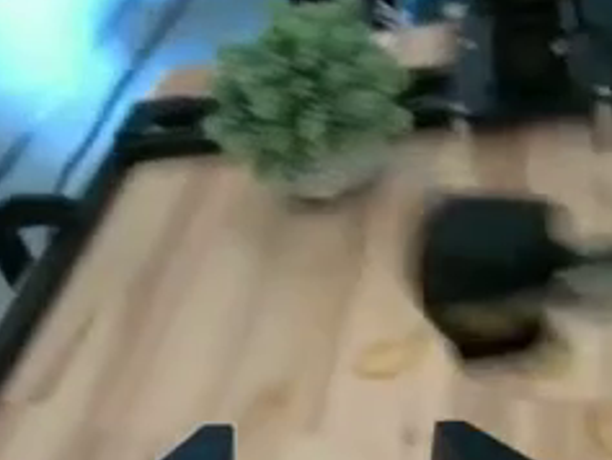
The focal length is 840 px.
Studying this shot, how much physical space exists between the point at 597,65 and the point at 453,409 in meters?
0.340

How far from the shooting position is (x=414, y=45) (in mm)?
844

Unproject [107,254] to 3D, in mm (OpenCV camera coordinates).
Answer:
(-167, 21, 695)

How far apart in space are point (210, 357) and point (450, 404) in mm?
169

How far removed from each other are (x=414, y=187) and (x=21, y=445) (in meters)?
0.348

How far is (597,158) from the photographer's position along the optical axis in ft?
2.086

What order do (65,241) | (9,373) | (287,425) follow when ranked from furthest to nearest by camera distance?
(65,241) > (9,373) > (287,425)

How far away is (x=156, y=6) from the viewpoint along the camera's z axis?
12.482 feet

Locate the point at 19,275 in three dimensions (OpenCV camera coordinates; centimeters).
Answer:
(-25.7, 4.1, 73.7)

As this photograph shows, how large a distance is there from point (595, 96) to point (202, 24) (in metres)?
3.009

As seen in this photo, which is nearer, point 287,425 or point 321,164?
point 287,425

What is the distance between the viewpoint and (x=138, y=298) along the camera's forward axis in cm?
63.4

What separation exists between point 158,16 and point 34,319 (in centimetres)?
323.9

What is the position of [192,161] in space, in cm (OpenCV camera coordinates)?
(-10.7, -6.2, 78.2)

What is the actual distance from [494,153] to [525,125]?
0.043 m

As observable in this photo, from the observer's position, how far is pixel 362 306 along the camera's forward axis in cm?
56.9

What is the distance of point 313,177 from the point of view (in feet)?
2.094

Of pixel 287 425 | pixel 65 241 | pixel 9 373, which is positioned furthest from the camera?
pixel 65 241

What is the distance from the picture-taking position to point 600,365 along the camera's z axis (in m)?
0.479

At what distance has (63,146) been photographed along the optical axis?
9.704 feet

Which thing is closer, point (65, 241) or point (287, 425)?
point (287, 425)

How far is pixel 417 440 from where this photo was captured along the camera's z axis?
0.466 m
